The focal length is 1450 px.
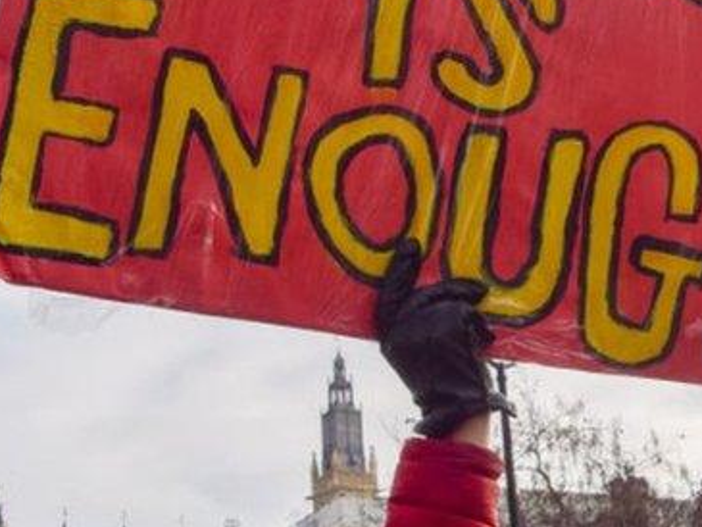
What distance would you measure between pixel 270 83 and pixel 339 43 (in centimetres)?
24

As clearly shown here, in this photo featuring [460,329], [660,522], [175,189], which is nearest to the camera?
[460,329]

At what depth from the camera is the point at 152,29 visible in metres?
3.90

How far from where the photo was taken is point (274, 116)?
3.95 meters

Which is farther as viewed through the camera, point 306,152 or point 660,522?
point 660,522

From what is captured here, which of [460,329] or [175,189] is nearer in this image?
[460,329]

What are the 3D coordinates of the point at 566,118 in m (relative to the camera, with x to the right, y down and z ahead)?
(0.62, -0.42, 4.17)

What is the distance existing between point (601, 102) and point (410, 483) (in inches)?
59.8

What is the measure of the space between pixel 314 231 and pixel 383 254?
7.7 inches

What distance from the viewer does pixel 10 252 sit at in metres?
3.79

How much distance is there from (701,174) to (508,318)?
82 cm

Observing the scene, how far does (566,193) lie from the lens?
4.11 metres

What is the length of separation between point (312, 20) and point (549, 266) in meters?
0.95

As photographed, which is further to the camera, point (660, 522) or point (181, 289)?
point (660, 522)

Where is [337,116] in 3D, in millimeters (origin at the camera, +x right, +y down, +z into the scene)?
(-36, -404, 3993)

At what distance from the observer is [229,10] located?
398 cm

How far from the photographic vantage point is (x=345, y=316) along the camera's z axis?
3.86 metres

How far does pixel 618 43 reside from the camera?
4227mm

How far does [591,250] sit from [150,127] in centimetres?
128

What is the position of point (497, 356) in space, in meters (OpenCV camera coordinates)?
(0.39, 0.25, 3.88)

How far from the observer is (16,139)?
12.4 ft

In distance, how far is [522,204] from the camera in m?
4.04

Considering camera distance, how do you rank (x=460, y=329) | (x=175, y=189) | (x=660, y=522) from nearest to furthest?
1. (x=460, y=329)
2. (x=175, y=189)
3. (x=660, y=522)
